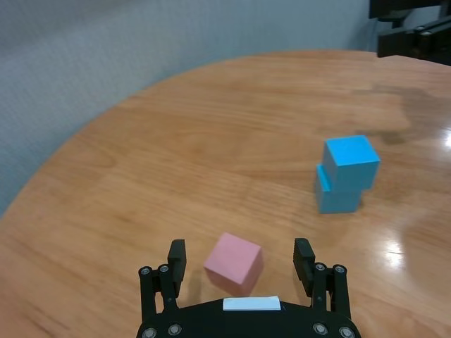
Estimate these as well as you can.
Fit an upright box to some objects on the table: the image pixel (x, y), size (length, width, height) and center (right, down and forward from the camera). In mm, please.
pink cube: [235, 265], [32, 31, 31], [8, 72, 196] mm

